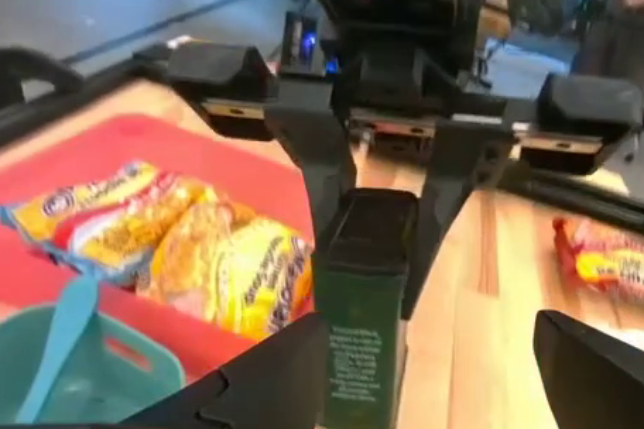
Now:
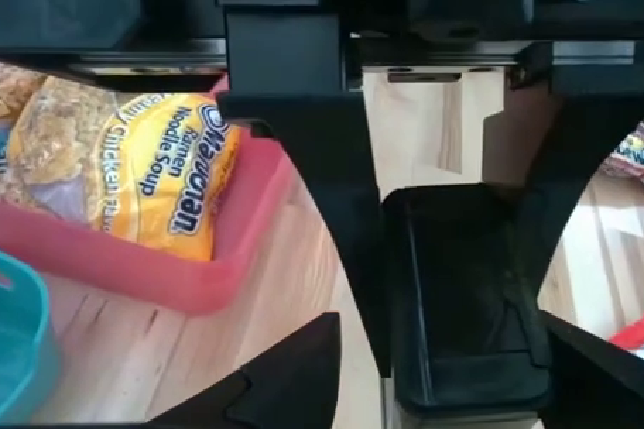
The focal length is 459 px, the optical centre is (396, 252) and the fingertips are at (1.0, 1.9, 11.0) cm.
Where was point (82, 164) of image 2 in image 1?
[203, 278]
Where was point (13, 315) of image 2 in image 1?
[149, 394]
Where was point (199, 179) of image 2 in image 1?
[287, 293]
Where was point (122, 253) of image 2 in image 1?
[230, 346]
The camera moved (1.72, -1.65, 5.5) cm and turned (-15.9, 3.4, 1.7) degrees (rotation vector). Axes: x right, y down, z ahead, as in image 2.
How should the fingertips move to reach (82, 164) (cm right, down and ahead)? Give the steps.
In image 1: (203, 278)
Lens distortion: small
Without the rotation = (203, 278) rotated by (15.9, -3.4, -1.7) degrees = (164, 154)
Disparity in x = 164 - 82 = 82 px
Pixels from centre = 164 - 396 = -232 px
Depth = (focal length * move right - pixels from centre * move ahead) / disparity = (459 * 1.72 - (-232) * 5.5) / 82 = (789.48 - (-1276)) / 82 = 2065.48 / 82 = 25.2 cm
Right of the camera: about -17.5 cm
Down from the camera: about -4.9 cm
From the fingertips = (right, down, depth) - fingertips = (-17.5, -4.9, 25.2) - (1.0, 1.9, 11.0) = (-18.5, -6.8, 14.2) cm
Would closing now pinch that exact spot? no
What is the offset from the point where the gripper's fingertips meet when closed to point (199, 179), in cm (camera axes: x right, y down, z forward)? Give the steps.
In image 1: (287, 293)
Lens distortion: small
Without the rotation = (287, 293) rotated by (15.9, -3.4, -1.7) degrees = (255, 168)
Disparity in x = 255 - 199 = 56 px
Pixels from centre = 255 - 396 = -141 px
Depth = (focal length * move right - pixels from centre * move ahead) / disparity = (459 * 1.72 - (-141) * 5.5) / 56 = (789.48 - (-775.5)) / 56 = 1564.98 / 56 = 27.9 cm
Right of the camera = (x - centre x) * depth / focal length = (199 - 396) * 27.9 / 459 = -12.0 cm
Down from the camera = (y - centre y) * depth / focal length = (179 - 252) * 27.9 / 459 = -4.4 cm
From the fingertips = (right, down, depth) - fingertips = (-12.0, -4.4, 27.9) - (1.0, 1.9, 11.0) = (-13.0, -6.3, 16.9) cm
Would closing now pinch that exact spot? no
